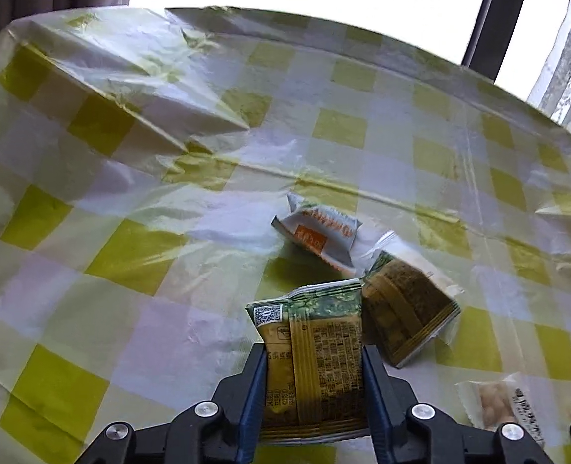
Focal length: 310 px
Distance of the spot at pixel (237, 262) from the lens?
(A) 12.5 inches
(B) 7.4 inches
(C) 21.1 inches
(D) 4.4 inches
(B)
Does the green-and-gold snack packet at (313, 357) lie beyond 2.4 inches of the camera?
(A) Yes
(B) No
(A)
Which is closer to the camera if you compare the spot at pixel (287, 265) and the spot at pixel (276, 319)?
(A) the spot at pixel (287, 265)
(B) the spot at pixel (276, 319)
(B)
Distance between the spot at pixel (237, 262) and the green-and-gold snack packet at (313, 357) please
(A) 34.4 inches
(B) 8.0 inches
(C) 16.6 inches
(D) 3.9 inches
(D)
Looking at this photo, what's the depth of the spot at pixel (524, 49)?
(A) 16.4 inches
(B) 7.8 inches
(A)
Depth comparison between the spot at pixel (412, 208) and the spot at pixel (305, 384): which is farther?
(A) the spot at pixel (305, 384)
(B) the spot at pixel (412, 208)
(B)
